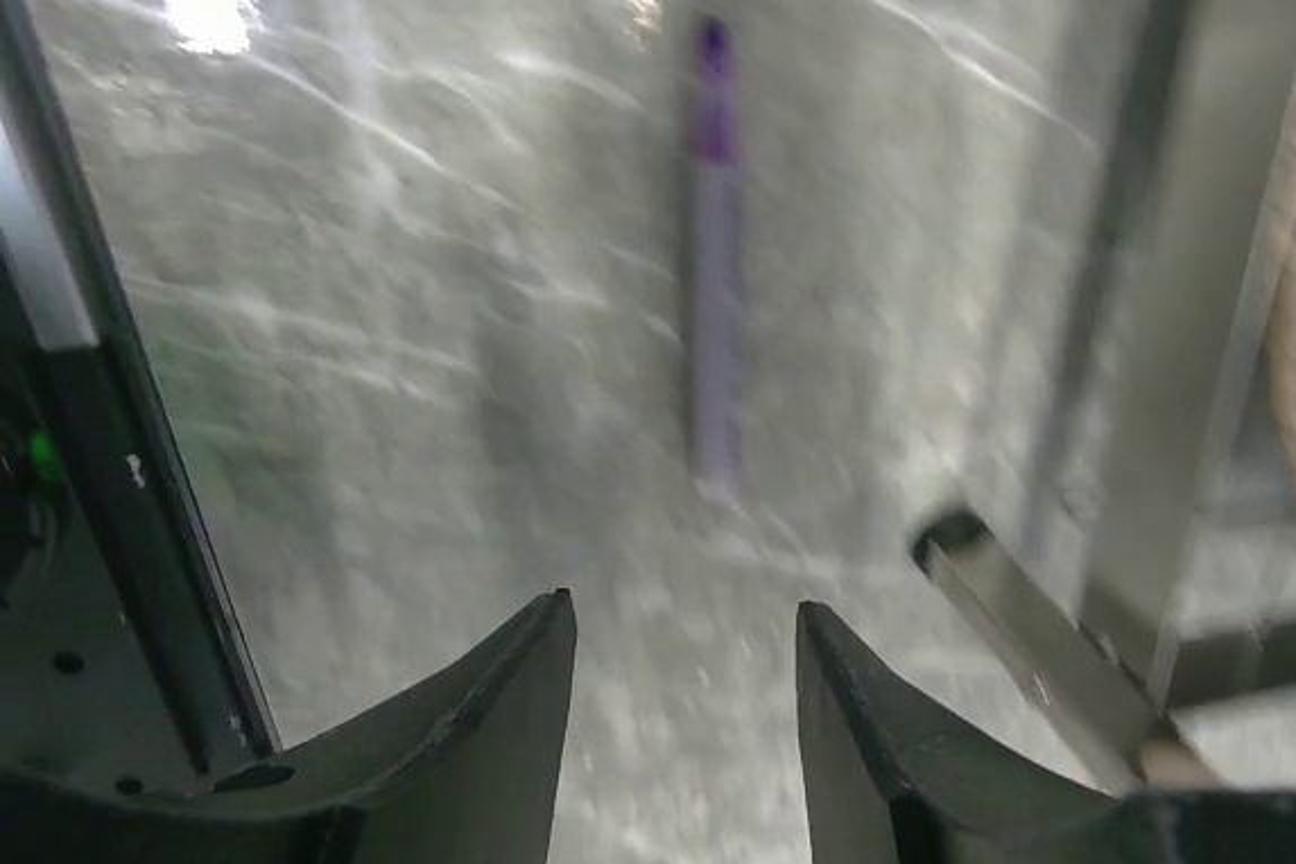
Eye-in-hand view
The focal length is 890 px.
Prompt: is the blurred pen thinner than 3 cm across
Response: yes

Prompt: How long does the blurred pen measure from end to end? (Unit: centimeters) Leave out the unit.
Response: 10.9

